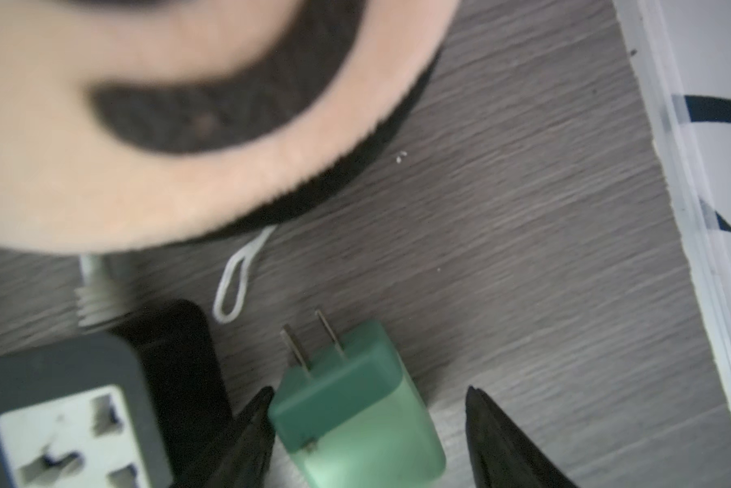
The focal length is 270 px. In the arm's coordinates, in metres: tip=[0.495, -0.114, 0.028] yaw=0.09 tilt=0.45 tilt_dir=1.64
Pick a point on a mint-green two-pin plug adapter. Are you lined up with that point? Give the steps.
Mint-green two-pin plug adapter: at (358, 401)
Going straight down, the gripper lands at: (377, 402)
Gap right in the image ≈ -0.005 m
Gap up in the image ≈ 0.008 m
Image right, in the arm's axes = (cos(yaw), sin(yaw)) = (cos(0.09), sin(0.09)) = (0.996, 0.090)
Image up, in the arm's axes = (-sin(yaw), cos(yaw)) = (-0.090, 0.996)
Move = gap right × image right + gap up × image up = -0.005 × (0.996, 0.090) + 0.008 × (-0.090, 0.996) = (-0.006, 0.008) m
Target = tip + move = (0.495, -0.114) + (-0.006, 0.008) = (0.489, -0.106) m
Distance to move = √((-0.006)² + 0.008²) = 0.010 m
Lined up (within 0.02 m)? 0.010 < 0.02, so yes
